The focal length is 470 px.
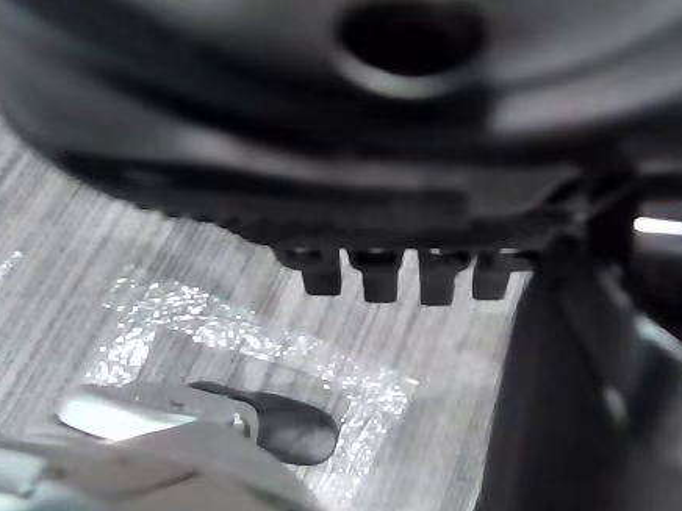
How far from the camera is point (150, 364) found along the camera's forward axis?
59.5cm

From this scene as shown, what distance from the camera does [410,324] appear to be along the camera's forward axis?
601 mm

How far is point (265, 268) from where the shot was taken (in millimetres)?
620

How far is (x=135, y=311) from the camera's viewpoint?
0.611 metres

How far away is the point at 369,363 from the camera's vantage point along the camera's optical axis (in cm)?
59.2

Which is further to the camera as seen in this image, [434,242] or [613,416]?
[434,242]

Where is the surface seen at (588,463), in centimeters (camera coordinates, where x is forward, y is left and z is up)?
(4.6, -2.7, -2.3)

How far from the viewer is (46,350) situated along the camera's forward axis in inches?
23.85

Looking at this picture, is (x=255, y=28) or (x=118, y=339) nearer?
(x=255, y=28)

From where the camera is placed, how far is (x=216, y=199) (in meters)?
0.060

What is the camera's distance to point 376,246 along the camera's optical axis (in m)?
0.088

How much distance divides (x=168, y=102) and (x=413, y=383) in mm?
575

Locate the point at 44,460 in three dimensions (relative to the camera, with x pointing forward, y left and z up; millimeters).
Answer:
(94, 56, -39)

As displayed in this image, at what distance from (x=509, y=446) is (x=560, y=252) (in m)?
0.028

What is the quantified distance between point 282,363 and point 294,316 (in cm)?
6.1

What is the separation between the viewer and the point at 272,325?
60.3cm

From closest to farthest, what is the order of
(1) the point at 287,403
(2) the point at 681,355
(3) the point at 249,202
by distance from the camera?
(2) the point at 681,355 → (3) the point at 249,202 → (1) the point at 287,403

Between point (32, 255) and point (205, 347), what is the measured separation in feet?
0.780

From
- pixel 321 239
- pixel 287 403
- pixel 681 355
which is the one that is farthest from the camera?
pixel 287 403

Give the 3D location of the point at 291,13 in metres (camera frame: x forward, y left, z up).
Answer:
(0.047, 0.004, 0.023)

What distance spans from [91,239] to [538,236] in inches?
25.98

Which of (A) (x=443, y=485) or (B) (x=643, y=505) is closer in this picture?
(B) (x=643, y=505)

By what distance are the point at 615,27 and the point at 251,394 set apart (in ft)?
1.911
